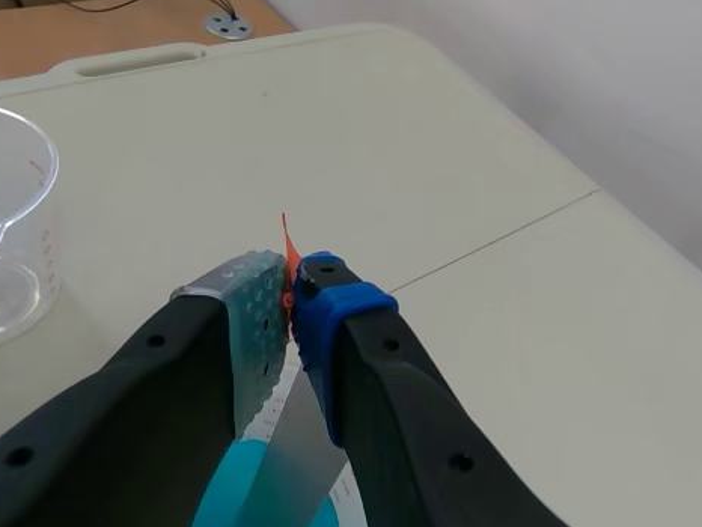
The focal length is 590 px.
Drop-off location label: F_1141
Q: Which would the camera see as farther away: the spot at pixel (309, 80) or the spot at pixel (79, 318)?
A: It's the spot at pixel (309, 80).
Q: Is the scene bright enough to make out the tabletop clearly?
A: Yes, the lighting is even and bright enough to see the tabletop clearly.
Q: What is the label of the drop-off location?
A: F_1141
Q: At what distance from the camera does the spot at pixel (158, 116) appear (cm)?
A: The depth is 41.6 cm.
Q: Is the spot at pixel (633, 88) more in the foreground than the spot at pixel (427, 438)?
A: no
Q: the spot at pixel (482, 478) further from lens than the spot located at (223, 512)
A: no
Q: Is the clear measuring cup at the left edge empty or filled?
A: The clear measuring cup looks empty.
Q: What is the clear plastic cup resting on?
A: The clear plastic cup is resting on the off-white tabletop.
